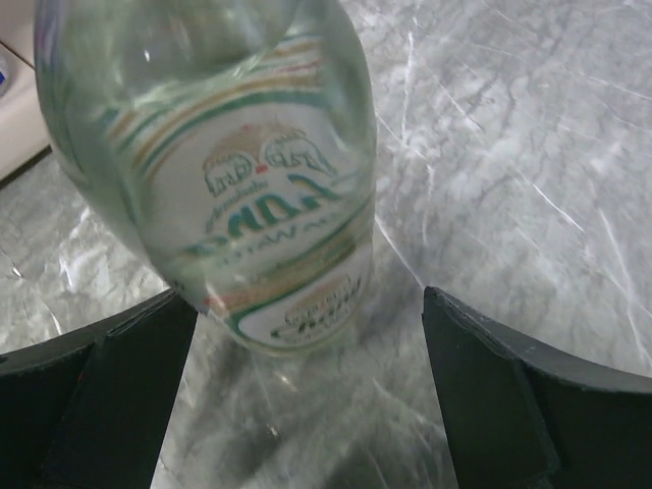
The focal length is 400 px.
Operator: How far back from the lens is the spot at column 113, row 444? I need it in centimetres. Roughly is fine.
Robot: 9 cm.
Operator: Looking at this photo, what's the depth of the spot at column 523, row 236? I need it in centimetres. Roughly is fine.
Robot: 18 cm.
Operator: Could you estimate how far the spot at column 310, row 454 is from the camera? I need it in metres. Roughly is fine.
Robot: 0.15 m.
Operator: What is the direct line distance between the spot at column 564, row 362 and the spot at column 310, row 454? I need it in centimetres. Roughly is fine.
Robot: 10 cm.
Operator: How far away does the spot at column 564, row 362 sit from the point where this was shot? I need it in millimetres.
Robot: 80 mm.
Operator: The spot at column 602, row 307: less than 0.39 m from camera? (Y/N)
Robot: Y.
